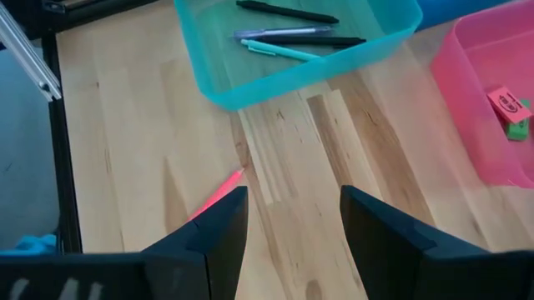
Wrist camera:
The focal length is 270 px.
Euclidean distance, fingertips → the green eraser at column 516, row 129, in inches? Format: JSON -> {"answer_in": 13.4}
